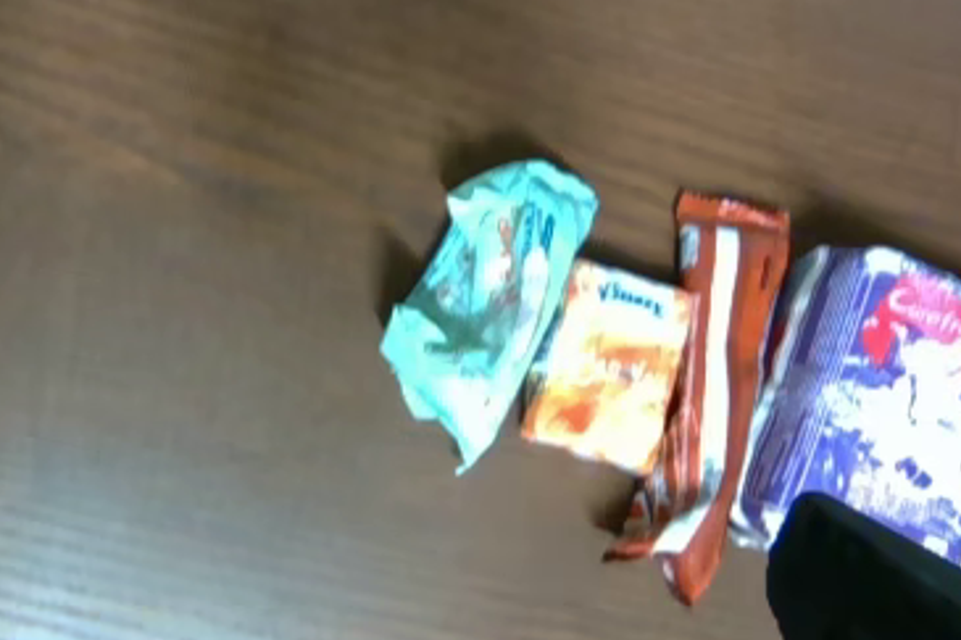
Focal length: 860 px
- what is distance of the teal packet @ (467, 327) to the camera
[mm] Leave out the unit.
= 316
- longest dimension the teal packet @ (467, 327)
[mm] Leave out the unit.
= 109
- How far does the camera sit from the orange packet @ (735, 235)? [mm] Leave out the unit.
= 357
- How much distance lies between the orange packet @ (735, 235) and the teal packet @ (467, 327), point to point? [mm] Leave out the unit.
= 129
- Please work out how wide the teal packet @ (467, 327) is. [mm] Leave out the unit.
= 50
